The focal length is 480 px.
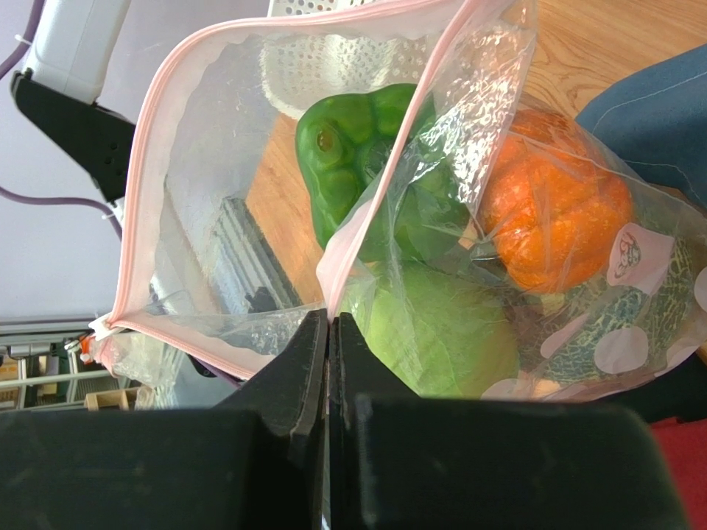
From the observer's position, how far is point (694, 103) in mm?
210

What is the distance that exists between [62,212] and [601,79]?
0.723 metres

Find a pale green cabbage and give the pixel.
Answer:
(439, 333)

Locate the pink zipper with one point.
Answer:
[144,188]

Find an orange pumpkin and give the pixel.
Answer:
(553, 216)

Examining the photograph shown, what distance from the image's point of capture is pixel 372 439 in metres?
0.032

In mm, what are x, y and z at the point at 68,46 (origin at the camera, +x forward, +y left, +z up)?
(357, 224, 172)

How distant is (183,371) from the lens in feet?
3.244

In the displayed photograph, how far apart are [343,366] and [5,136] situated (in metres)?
0.710

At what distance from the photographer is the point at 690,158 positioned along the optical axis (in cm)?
22.5

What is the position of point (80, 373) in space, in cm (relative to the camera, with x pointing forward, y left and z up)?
(402.8, 240.2, -95.6)

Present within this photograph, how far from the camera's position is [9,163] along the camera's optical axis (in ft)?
2.044

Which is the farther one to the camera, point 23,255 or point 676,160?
point 23,255

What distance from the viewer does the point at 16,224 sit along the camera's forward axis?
0.682 metres

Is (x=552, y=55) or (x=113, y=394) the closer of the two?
(x=552, y=55)

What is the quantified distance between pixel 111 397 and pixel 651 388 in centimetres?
420.8

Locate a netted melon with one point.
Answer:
(599, 320)

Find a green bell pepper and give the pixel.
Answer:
(359,145)

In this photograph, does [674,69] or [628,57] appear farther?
[628,57]

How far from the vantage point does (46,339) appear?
2.673ft

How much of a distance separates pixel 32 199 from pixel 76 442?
773 mm

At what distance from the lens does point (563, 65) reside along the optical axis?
364 millimetres
